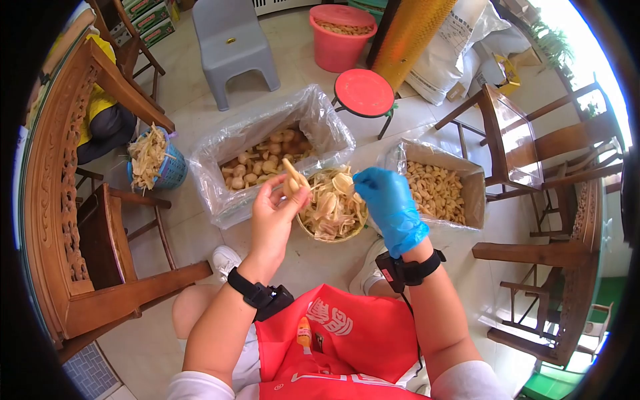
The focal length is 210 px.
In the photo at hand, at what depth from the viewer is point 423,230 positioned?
9.95 inches

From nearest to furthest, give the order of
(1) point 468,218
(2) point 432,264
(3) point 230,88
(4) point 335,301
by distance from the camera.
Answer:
(2) point 432,264 < (4) point 335,301 < (1) point 468,218 < (3) point 230,88

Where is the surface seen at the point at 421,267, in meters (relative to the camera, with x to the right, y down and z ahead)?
(0.130, 0.092, 0.241)

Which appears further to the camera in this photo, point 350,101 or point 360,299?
point 350,101

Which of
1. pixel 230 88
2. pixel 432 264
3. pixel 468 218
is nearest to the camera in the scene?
pixel 432 264

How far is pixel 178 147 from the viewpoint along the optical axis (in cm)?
78.0

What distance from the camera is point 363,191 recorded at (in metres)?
0.318

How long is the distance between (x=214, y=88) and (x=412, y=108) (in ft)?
3.051

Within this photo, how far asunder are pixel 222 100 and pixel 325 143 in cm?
54.0

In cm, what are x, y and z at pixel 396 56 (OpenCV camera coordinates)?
(27.1, -53.8, 60.5)

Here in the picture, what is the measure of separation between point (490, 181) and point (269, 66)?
38.55 inches

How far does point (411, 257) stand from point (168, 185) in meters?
0.862

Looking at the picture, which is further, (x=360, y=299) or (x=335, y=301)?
(x=335, y=301)

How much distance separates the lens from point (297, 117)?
0.604m

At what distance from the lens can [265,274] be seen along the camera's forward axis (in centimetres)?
25.9

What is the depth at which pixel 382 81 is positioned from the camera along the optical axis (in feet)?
2.165

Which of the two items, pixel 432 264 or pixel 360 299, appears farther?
pixel 360 299

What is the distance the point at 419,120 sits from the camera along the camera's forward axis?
36.12 inches

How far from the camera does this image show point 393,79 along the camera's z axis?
2.433 ft

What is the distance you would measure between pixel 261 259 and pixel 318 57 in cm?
92.3

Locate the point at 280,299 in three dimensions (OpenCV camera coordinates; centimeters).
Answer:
(-6.8, 15.4, 28.1)

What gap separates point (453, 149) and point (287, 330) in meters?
1.028

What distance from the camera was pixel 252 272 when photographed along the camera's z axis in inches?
9.86
